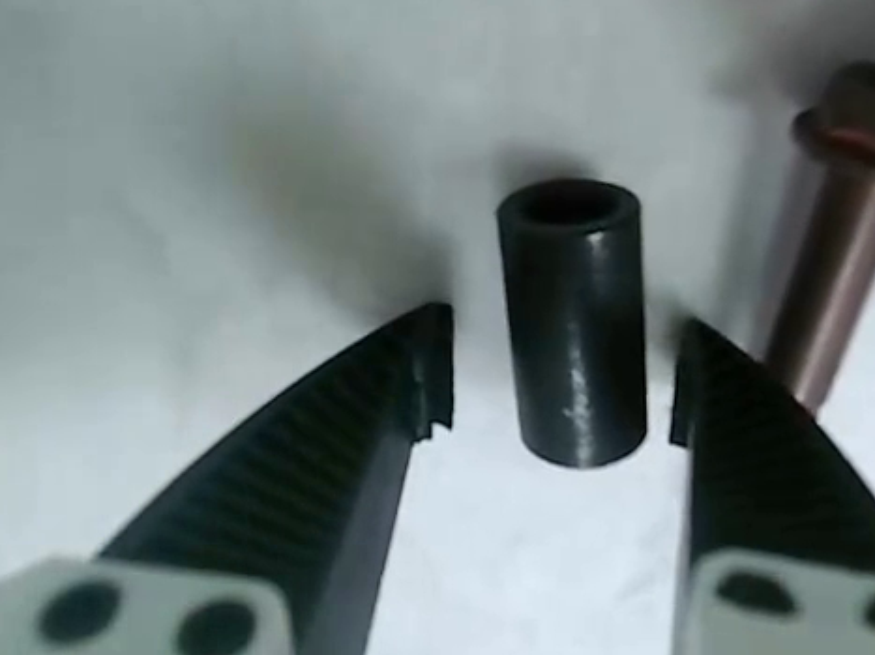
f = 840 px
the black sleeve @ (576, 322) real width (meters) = 0.019
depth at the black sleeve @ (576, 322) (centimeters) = 11.3
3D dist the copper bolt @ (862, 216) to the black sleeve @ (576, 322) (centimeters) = 3.9
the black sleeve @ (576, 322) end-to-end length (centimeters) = 4.1
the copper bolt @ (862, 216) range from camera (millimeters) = 108
